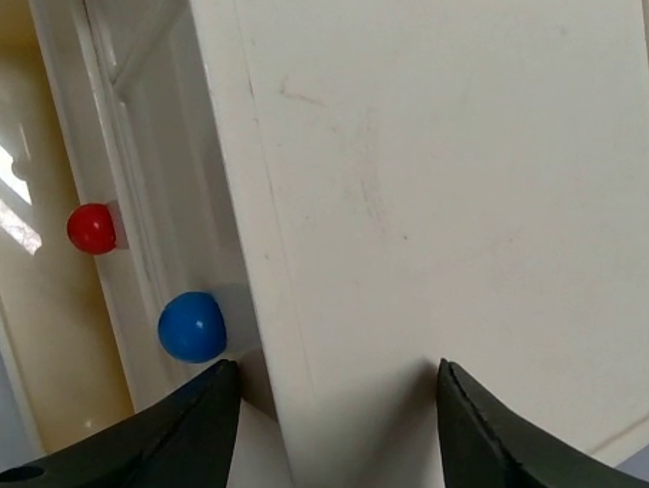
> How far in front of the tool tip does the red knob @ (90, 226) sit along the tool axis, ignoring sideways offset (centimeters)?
6.9 cm
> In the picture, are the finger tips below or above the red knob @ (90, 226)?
Below
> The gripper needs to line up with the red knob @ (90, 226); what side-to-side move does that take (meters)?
Left: 0.093 m
